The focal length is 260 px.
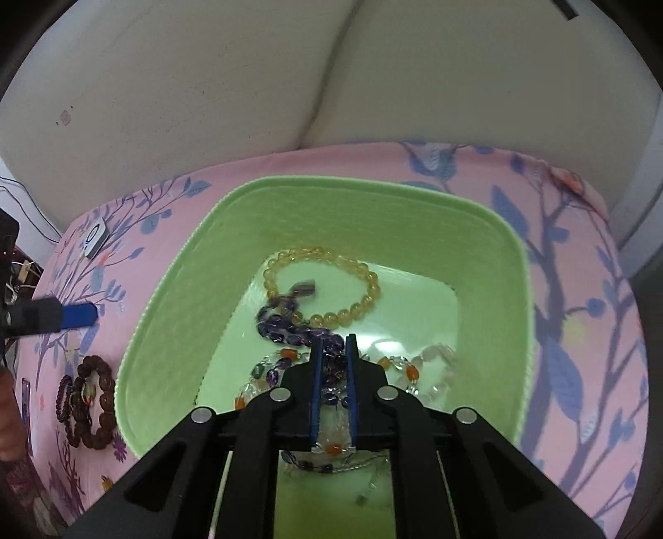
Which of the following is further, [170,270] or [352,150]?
[352,150]

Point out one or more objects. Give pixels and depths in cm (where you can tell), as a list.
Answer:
- light green bin (371, 186): 12.8 cm
- yellow bead bracelet (364, 298)
- purple bead strand (285, 328)

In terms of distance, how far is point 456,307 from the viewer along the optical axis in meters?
0.135

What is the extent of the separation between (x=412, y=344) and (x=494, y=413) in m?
0.062

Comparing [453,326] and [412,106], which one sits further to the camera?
[412,106]

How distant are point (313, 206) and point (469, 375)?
12.6 centimetres

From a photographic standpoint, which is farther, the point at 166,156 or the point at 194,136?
the point at 166,156

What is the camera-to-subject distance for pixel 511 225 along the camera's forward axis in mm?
161

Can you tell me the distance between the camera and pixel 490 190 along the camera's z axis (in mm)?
180

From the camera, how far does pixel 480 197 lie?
17.9 cm

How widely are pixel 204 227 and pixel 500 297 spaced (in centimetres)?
16.3

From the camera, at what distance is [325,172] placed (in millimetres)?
222

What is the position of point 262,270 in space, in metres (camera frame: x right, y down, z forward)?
(-0.049, -0.009, 0.171)

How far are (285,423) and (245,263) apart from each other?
120mm

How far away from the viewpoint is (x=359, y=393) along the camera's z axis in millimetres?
78

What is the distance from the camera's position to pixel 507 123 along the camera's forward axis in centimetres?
15.3

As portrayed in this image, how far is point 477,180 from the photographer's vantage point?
186mm

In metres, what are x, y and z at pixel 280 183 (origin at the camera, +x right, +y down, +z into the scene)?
(-0.032, -0.062, 0.146)
